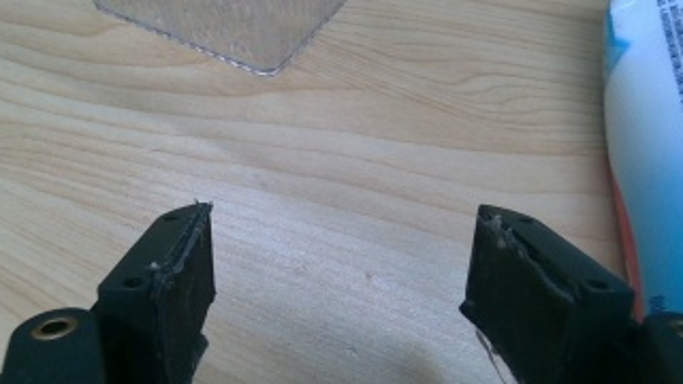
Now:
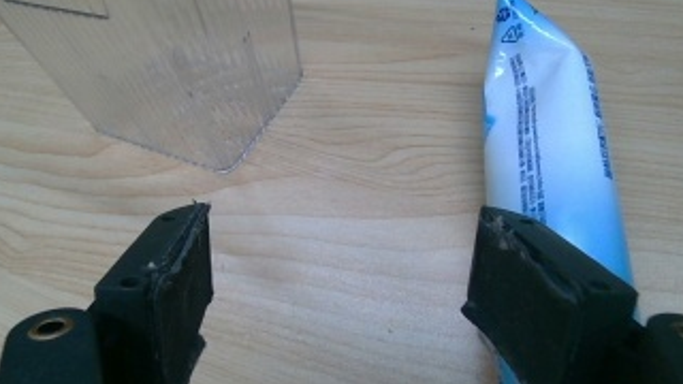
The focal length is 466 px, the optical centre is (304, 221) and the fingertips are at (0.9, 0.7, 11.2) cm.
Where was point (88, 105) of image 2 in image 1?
out of view
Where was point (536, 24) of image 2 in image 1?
out of view
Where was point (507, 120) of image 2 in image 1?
[650, 43]
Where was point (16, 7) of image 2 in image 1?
out of view
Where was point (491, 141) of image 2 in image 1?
[624, 67]
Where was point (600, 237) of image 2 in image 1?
out of view
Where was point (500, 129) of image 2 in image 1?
[638, 53]
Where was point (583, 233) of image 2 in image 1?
out of view
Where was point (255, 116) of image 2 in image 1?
[305, 16]
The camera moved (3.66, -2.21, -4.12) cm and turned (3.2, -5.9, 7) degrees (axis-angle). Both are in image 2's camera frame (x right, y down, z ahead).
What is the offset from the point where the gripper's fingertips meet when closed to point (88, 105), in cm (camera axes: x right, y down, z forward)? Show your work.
Same point in image 1: out of view, so can't triangulate
Depth ≈ 23.5 cm
Right of the camera = (x − centre x) × depth / focal length = (88 − 304) × 23.5 / 466 = -10.9 cm
Down from the camera = (y − centre y) × depth / focal length = (105 − 221) × 23.5 / 466 = -5.8 cm
From the fingertips = (right, down, depth) − fingertips = (-10.9, -5.8, 23.5) − (0.9, 0.7, 11.2) = (-11.8, -6.5, 12.3) cm
Between the fingers? no
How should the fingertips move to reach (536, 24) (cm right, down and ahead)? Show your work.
Same point in image 1: out of view, so can't triangulate
Depth ≈ 17.9 cm
Right of the camera ≈ 9.0 cm
Down from the camera ≈ -7.7 cm
From the fingertips = (right, down, depth) − fingertips = (9.0, -7.7, 17.9) − (0.9, 0.7, 11.2) = (8.1, -8.4, 6.7) cm
Between the fingers? no
